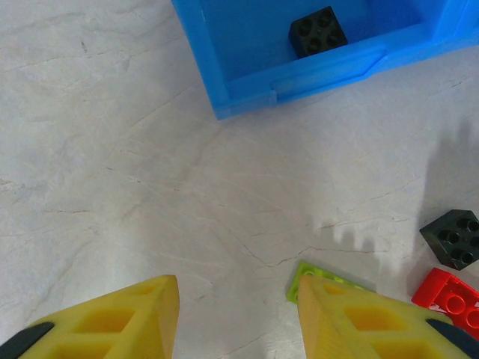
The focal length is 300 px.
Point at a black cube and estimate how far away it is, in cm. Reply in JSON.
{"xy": [318, 31], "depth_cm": 21.5}
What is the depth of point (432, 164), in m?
0.228
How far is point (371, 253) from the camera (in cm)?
22.7
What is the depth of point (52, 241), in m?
0.243
